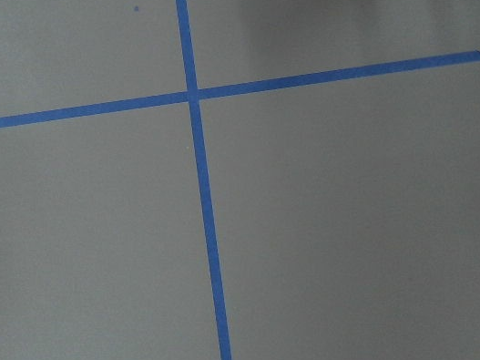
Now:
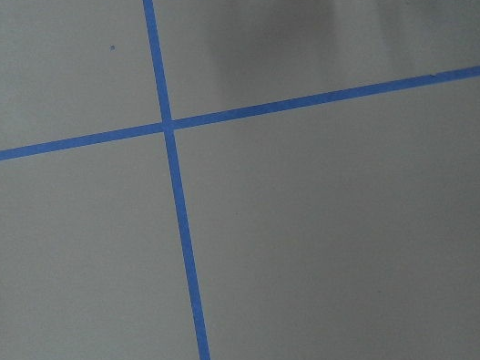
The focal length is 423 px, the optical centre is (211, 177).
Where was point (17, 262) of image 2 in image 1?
[29, 233]
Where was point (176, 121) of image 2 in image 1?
[202, 91]
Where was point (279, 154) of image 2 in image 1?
[311, 130]
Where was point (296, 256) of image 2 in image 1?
[324, 239]
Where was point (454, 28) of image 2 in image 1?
out of view
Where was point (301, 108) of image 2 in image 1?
[337, 81]
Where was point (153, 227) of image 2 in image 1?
[174, 202]
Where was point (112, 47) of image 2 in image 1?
[136, 9]
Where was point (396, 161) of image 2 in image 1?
[436, 143]
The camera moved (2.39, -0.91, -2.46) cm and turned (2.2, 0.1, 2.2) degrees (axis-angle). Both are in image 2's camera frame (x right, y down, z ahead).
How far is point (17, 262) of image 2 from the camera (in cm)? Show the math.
In image 1: (29, 233)
Lens distortion: small
With the camera's turn undone = (29, 233) rotated by (-2.2, -0.1, -2.2) degrees = (30, 257)
Parallax in x = 30 - 17 = 13 px
Pixels from centre = 30 - 211 = -181 px
Depth = (focal length * move right - pixels from centre * move ahead) / parallax = (423 * 2.39 - (-181) * (-2.46)) / 13 = (1010.97 - 445.26) / 13 = 565.71 / 13 = 43.5 cm
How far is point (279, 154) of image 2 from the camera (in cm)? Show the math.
In image 1: (311, 130)
Lens distortion: small
With the camera's turn undone = (311, 130) rotated by (-2.2, -0.1, -2.2) degrees = (308, 143)
Parallax in x = 308 - 279 = 29 px
Pixels from centre = 308 - 211 = 97 px
Depth = (focal length * move right - pixels from centre * move ahead) / parallax = (423 * 2.39 - 97 * (-2.46)) / 29 = (1010.97 - (-238.62)) / 29 = 1249.59 / 29 = 43.1 cm
